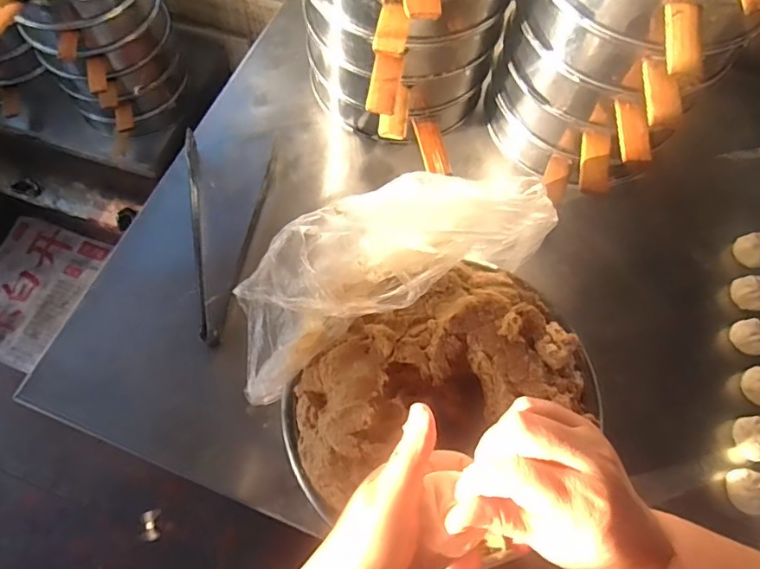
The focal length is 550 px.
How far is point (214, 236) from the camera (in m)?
0.633
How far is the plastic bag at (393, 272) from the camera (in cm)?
50.4
